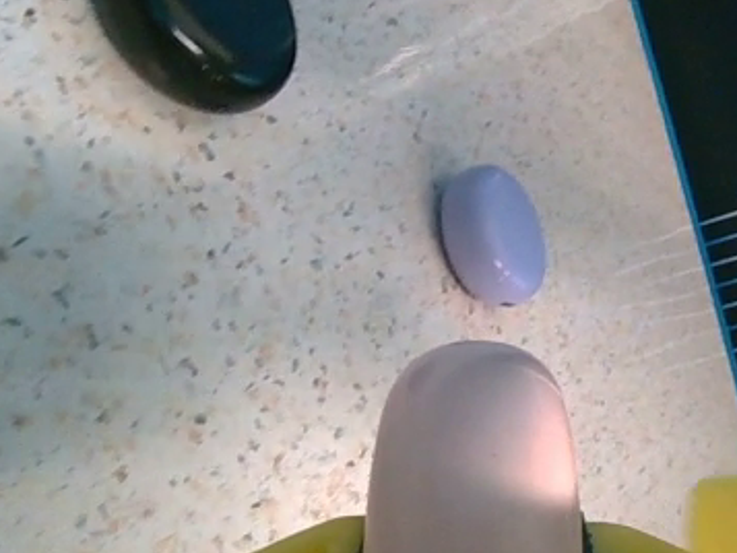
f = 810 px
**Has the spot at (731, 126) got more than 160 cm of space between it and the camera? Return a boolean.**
false

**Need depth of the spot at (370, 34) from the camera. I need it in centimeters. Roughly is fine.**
27 cm

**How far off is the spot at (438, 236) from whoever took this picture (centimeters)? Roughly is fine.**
27 cm

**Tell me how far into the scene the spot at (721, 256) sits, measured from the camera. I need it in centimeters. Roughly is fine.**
64 cm

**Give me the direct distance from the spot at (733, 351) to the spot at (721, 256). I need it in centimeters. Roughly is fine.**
8 cm

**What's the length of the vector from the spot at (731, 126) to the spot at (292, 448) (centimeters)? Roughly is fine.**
59 cm

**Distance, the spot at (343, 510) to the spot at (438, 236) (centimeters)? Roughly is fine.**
11 cm

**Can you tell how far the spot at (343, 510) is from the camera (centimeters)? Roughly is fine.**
19 cm

